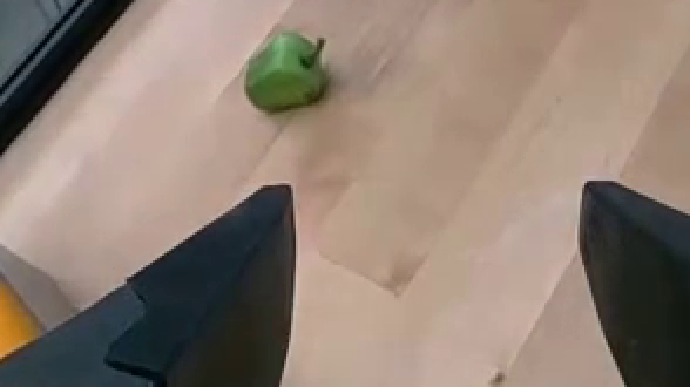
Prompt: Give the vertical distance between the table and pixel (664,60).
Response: 0.0 cm

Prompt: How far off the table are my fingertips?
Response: 14.8 cm

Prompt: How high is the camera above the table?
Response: 24.3 cm

